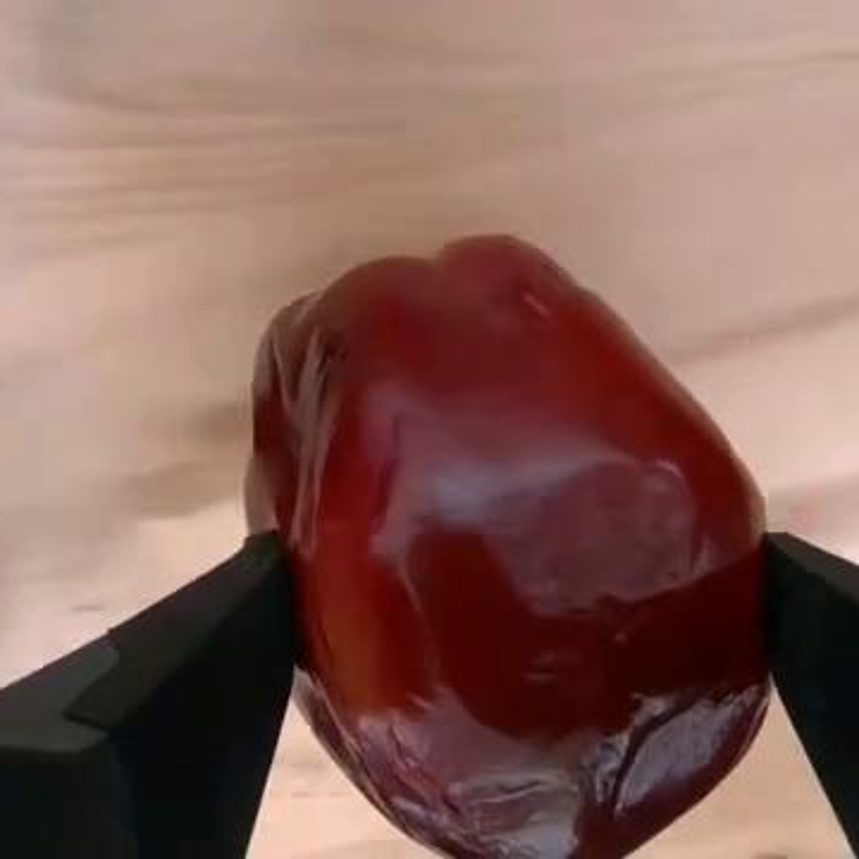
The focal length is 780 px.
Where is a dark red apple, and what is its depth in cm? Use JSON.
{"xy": [504, 490], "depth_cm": 8.3}
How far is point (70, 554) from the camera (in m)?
0.165
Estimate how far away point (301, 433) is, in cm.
9.4
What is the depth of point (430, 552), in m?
0.082
